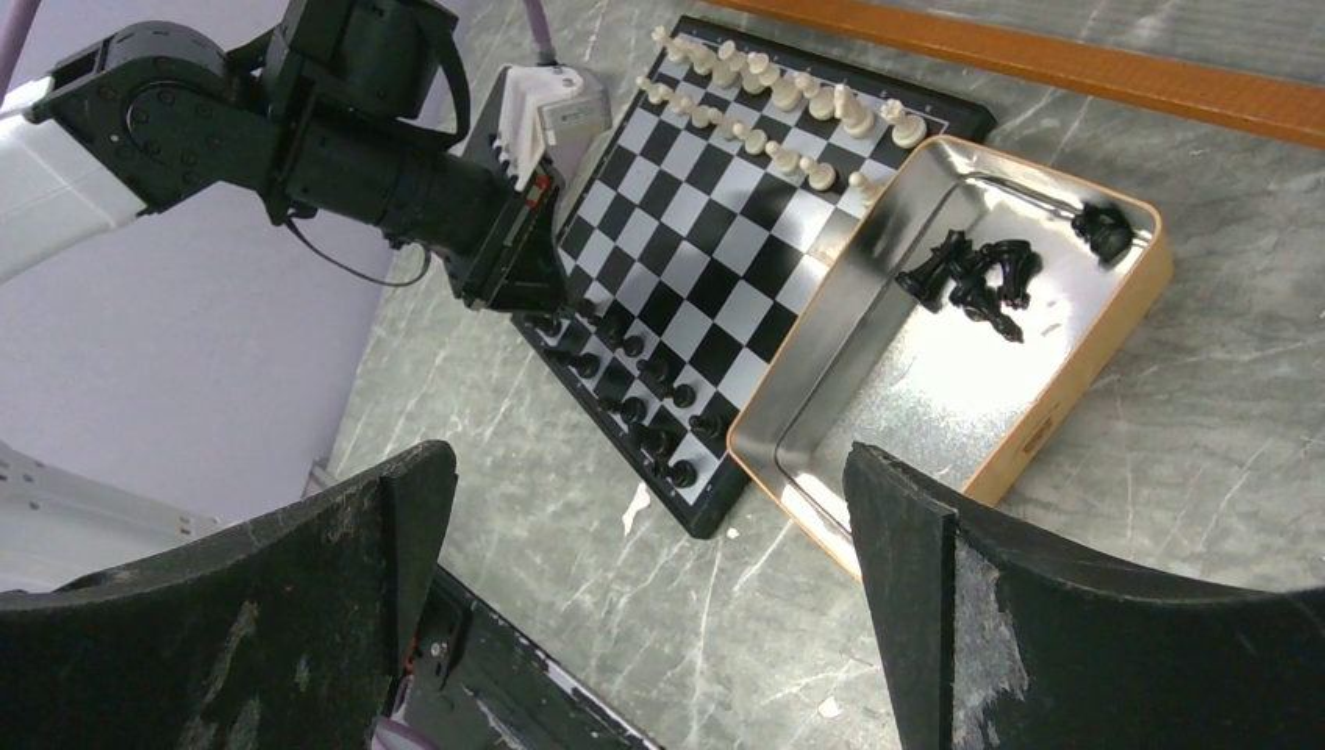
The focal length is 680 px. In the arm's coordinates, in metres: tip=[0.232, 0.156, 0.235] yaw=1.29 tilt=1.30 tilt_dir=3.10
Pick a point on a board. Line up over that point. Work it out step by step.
Board: pixel (702, 238)
Going straight down, the gripper lands at: (981, 537)
Error right in the picture ~ -0.145 m
Error up in the picture ~ 0.203 m
Picture right, in the arm's axes = (cos(yaw), sin(yaw)) = (cos(1.29), sin(1.29)) = (0.277, 0.961)
Picture up, in the arm's axes = (-sin(yaw), cos(yaw)) = (-0.961, 0.277)
Move = error right * picture right + error up * picture up = -0.145 * (0.277, 0.961) + 0.203 * (-0.961, 0.277) = (-0.235, -0.083) m
Target = tip + move = (0.232, 0.156) + (-0.235, -0.083) = (-0.003, 0.073) m
Length of the move = sqrt((-0.235)**2 + (-0.083)**2) = 0.249 m
Lined up before moving (within 0.02 m)? 0.249 >= 0.02, so no
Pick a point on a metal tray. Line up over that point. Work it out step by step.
Metal tray: pixel (894, 375)
Going straight down, the gripper lands at: (981, 537)
Error right in the picture ~ -0.031 m
Error up in the picture ~ 0.085 m
Picture right, in the arm's axes = (cos(yaw), sin(yaw)) = (cos(1.29), sin(1.29)) = (0.277, 0.961)
Picture up, in the arm's axes = (-sin(yaw), cos(yaw)) = (-0.961, 0.277)
Move = error right * picture right + error up * picture up = -0.031 * (0.277, 0.961) + 0.085 * (-0.961, 0.277) = (-0.090, -0.006) m
Target = tip + move = (0.232, 0.156) + (-0.090, -0.006) = (0.142, 0.150) m
Length of the move = sqrt((-0.090)**2 + (-0.006)**2) = 0.090 m
Lined up before moving (within 0.02 m)? 0.090 >= 0.02, so no
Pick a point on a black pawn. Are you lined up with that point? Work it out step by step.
Black pawn: pixel (683, 475)
Going straight down, the gripper lands at: (981, 537)
Error right in the picture ~ -0.161 m
Error up in the picture ~ 0.045 m
Picture right, in the arm's axes = (cos(yaw), sin(yaw)) = (cos(1.29), sin(1.29)) = (0.277, 0.961)
Picture up, in the arm's axes = (-sin(yaw), cos(yaw)) = (-0.961, 0.277)
Move = error right * picture right + error up * picture up = -0.161 * (0.277, 0.961) + 0.045 * (-0.961, 0.277) = (-0.088, -0.142) m
Target = tip + move = (0.232, 0.156) + (-0.088, -0.142) = (0.144, 0.014) m
Length of the move = sqrt((-0.088)**2 + (-0.142)**2) = 0.167 m
Lined up (within 0.02 m)? 0.167 >= 0.02, so no
